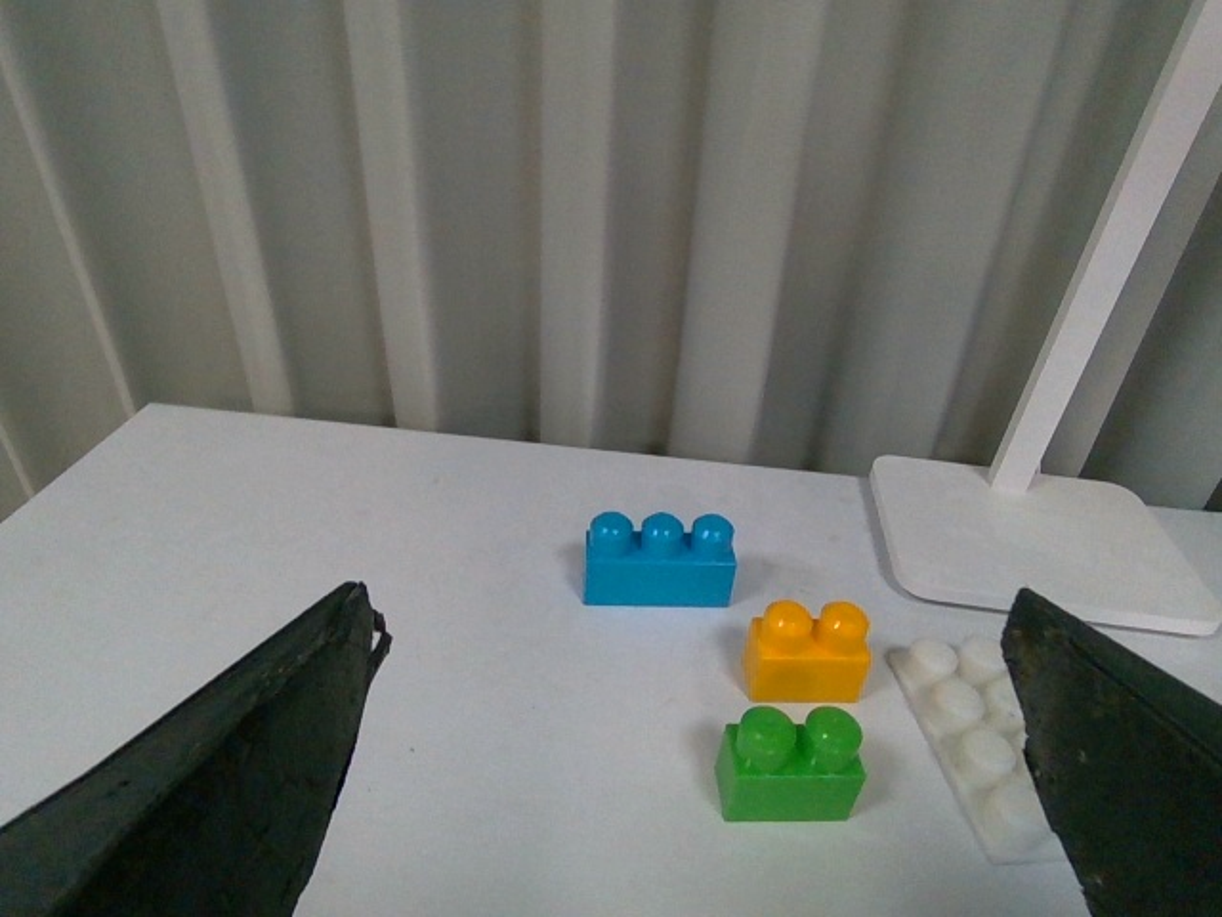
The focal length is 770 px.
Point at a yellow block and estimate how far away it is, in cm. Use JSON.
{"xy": [812, 652], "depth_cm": 42.5}
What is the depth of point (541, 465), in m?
0.642
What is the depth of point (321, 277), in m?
0.691
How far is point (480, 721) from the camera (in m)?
0.424
